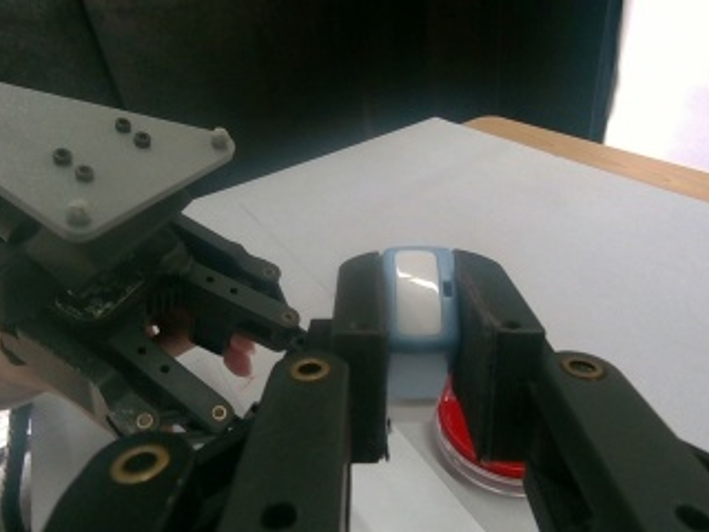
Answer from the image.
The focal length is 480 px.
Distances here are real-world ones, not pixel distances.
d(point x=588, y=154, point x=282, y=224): 352 mm
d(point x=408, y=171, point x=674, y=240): 255 mm
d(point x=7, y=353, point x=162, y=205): 75 mm
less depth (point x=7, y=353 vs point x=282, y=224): point x=7, y=353
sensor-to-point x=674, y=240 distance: 345 mm
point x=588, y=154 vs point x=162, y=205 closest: point x=162, y=205
